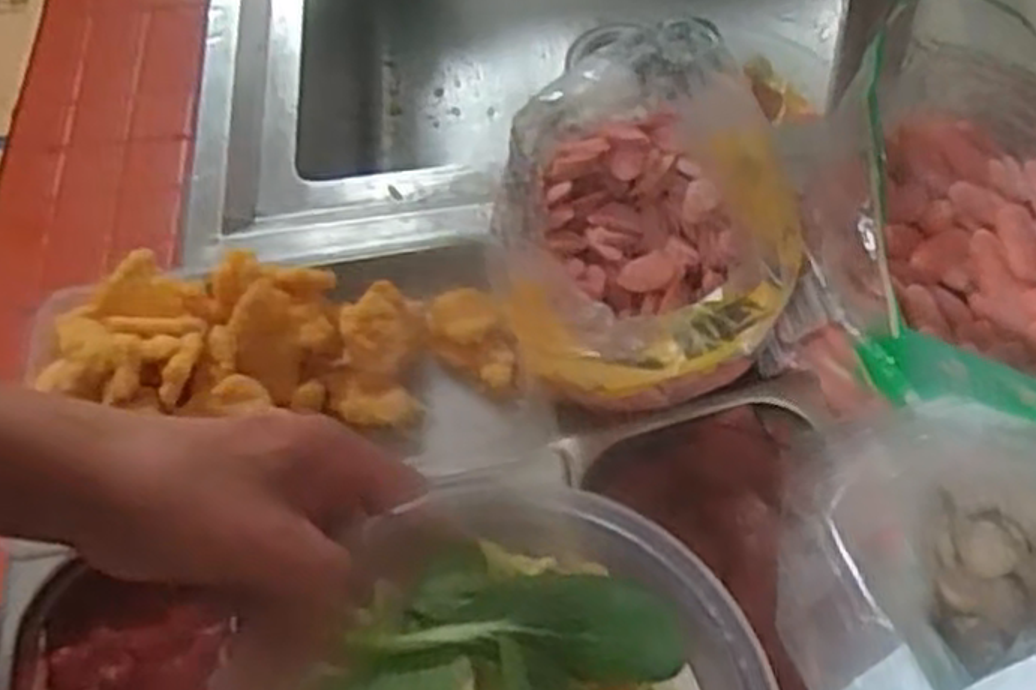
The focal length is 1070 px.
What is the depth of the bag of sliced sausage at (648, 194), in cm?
61.2
